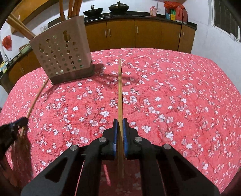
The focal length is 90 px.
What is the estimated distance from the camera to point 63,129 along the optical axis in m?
0.125

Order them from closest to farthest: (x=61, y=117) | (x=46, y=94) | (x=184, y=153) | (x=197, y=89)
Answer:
(x=184, y=153) → (x=61, y=117) → (x=197, y=89) → (x=46, y=94)

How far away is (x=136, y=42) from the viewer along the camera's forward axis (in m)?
1.168

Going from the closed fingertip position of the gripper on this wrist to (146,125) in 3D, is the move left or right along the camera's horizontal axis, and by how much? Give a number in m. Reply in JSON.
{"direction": "right", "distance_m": 0.036}

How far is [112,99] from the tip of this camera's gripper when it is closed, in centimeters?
4.6

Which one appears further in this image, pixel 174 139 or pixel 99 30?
pixel 99 30

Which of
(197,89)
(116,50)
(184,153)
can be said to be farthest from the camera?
(116,50)

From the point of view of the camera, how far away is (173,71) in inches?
8.19

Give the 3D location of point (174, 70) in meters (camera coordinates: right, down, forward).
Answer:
(0.147, -0.074, 0.214)

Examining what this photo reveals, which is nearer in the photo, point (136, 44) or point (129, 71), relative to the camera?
point (129, 71)

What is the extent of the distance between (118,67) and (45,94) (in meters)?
0.201

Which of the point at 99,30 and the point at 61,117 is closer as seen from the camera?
the point at 61,117

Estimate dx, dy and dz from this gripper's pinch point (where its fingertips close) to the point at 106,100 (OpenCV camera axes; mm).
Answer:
(-25, -32, 29)

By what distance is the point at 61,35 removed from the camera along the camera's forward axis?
0.391ft

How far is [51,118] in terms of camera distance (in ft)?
0.449

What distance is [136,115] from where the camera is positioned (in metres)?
0.137

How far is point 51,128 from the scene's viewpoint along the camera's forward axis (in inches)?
4.91

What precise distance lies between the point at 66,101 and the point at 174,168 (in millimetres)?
193

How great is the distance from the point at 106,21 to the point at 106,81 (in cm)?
118.6

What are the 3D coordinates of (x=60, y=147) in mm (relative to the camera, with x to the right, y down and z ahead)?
(-91, 75, 105)

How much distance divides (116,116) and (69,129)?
79 millimetres

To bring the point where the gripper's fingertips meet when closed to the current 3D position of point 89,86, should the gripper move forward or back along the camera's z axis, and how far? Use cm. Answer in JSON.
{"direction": "forward", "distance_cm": 5.5}

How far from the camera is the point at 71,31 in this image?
11.9cm

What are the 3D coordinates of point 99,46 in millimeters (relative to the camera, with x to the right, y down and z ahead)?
(-300, -727, 1156)

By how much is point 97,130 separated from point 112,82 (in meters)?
0.105

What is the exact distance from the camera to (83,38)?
15.0 centimetres

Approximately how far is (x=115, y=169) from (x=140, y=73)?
0.191m
